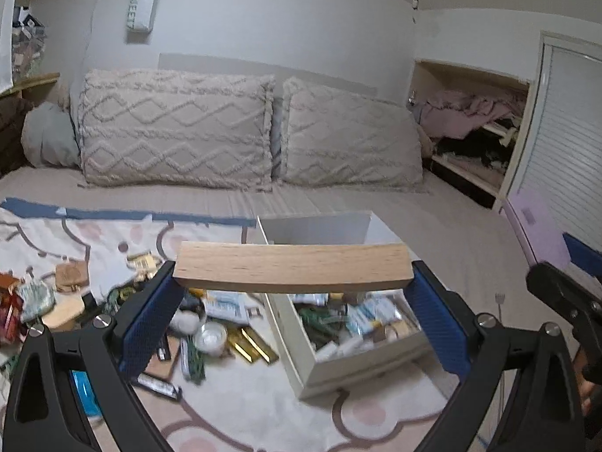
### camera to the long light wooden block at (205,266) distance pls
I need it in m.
0.101 m

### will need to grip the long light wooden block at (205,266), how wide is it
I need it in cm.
1.9 cm

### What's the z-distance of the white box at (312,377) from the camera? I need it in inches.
10.3 in

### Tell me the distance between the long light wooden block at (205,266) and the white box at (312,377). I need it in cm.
25.9 cm

